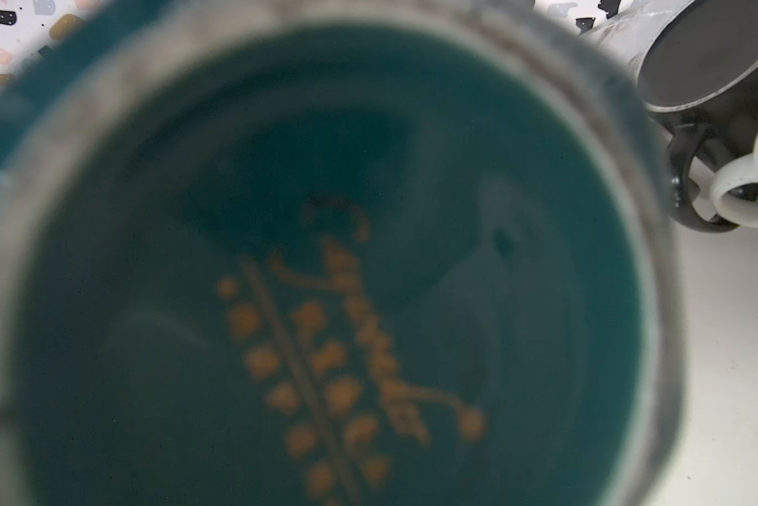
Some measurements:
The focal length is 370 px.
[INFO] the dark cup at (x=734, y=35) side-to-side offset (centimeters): right: 17.1
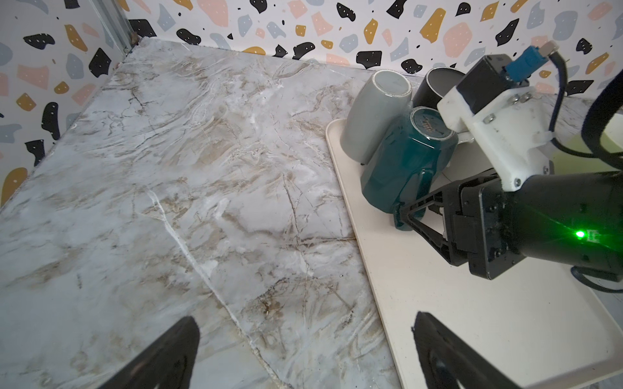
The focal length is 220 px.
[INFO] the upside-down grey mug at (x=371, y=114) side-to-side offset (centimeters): right: 8.2
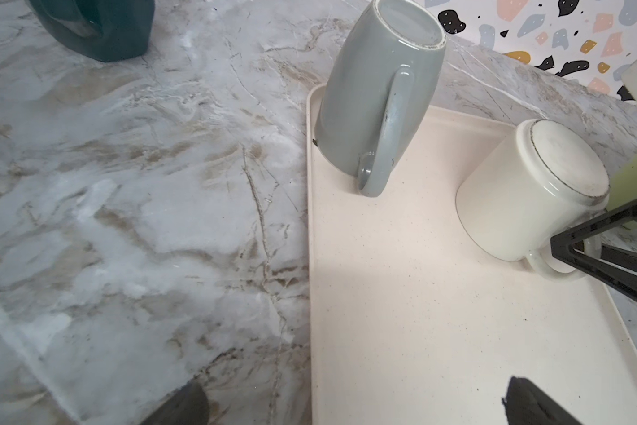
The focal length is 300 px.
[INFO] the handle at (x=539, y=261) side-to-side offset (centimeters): right: 15.1
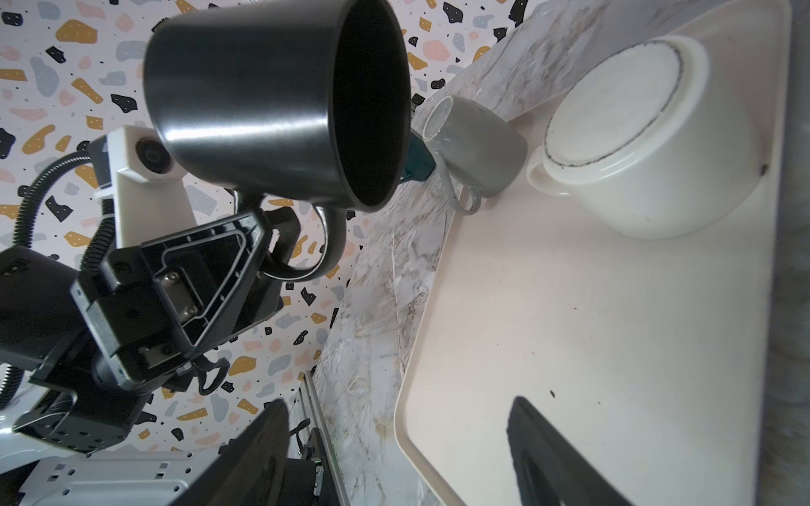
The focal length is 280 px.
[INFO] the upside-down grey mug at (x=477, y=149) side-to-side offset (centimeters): right: 8.1
